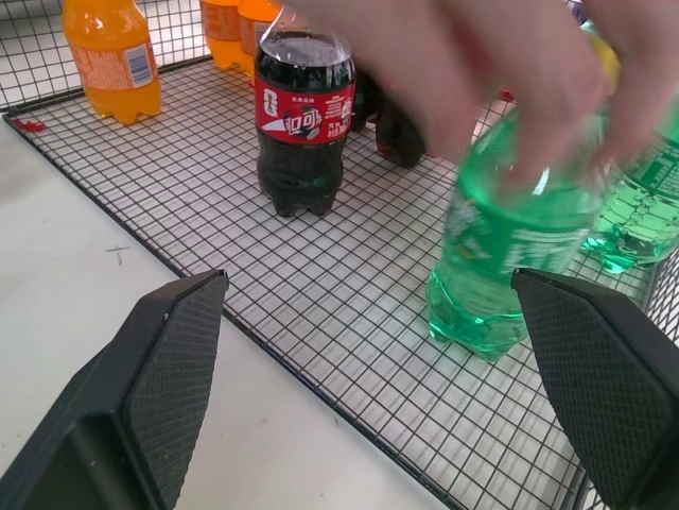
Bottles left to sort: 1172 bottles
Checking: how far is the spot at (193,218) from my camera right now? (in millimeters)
Roughly 298mm.
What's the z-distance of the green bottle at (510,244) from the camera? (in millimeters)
Roughly 169mm.
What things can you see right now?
I can see green, orange and dark soda bottles, a black wire grid, a human hand, a white surface and my gripper's jaws.
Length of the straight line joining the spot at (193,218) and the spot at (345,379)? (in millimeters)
Roughly 159mm.
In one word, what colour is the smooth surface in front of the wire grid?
White
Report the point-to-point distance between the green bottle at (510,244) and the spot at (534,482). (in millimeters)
Roughly 116mm.
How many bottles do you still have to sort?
I still have 1172 bottles left to sort.
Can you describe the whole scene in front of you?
A person's hand is reaching in over a green soda bottle that stands on a black wire grid. Other bottles, some with dark liquid and some orange, stand nearby, and a plain white surface lies in front of the grid. The two dark jaws of my gripper show at the lower left and right.
